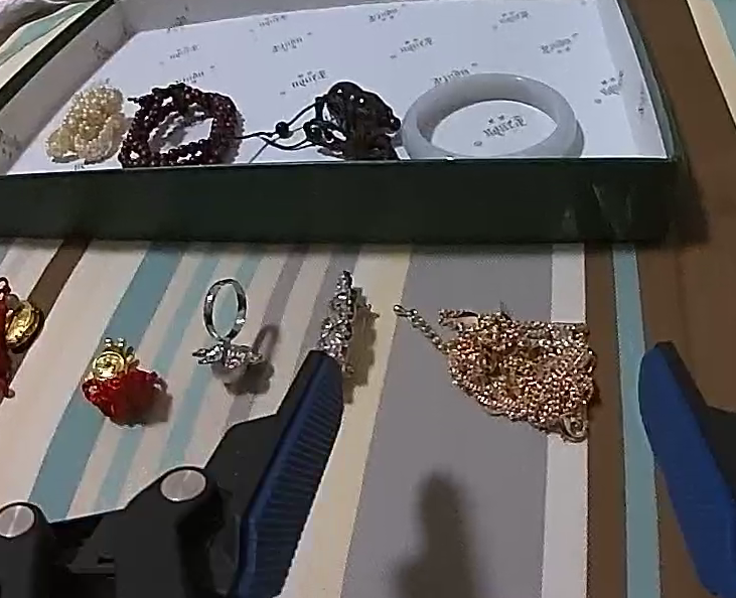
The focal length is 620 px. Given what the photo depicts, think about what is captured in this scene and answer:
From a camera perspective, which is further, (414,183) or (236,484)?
(414,183)

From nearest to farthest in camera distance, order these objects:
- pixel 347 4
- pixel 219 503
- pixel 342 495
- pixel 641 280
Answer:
pixel 219 503 → pixel 342 495 → pixel 641 280 → pixel 347 4

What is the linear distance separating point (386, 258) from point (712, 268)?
0.354 ft

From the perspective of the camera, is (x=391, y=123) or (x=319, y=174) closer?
(x=319, y=174)

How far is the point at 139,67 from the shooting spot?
1.143 feet

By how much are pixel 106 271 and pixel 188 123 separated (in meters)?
0.097

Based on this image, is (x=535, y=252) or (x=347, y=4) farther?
(x=347, y=4)

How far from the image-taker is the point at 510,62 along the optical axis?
27.7cm

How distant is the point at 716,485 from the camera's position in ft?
0.242

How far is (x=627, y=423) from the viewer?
150 millimetres

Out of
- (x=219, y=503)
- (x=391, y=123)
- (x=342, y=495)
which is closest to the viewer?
(x=219, y=503)

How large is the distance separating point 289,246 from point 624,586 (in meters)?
0.154

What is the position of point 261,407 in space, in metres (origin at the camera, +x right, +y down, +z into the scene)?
(-0.032, 0.032, 0.178)

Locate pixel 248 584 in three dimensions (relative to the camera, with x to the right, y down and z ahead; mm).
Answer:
(-16, 35, 70)

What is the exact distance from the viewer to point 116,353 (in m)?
0.194

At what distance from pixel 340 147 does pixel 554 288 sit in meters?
0.108

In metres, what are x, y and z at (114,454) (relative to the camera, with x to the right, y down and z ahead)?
(-0.079, 0.049, 0.175)

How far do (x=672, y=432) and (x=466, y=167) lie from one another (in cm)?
10.5

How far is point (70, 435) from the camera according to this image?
182 millimetres

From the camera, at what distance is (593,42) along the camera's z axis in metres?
0.279

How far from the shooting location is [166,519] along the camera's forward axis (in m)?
0.076

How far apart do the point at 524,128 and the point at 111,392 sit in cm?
18.5

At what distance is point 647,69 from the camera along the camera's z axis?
0.202m
